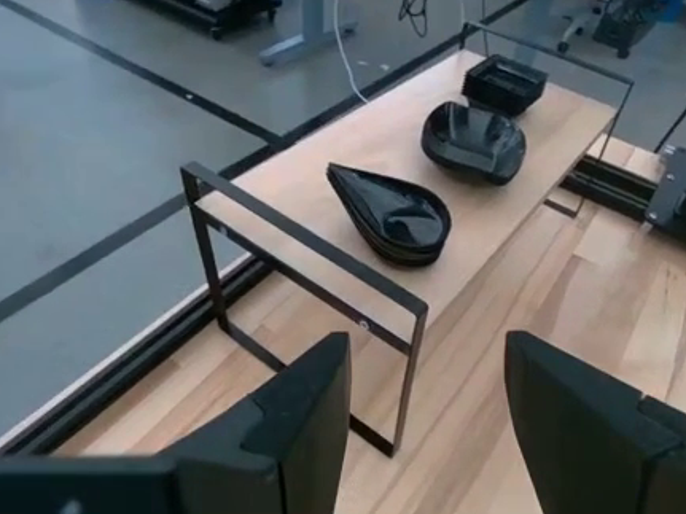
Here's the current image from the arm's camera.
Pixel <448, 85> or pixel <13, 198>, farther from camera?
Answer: pixel <13, 198>
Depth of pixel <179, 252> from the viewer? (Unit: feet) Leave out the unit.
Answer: 5.6
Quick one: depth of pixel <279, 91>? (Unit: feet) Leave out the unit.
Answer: 8.1
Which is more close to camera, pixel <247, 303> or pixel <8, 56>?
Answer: pixel <247, 303>
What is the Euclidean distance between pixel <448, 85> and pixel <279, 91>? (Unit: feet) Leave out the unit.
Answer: 6.8
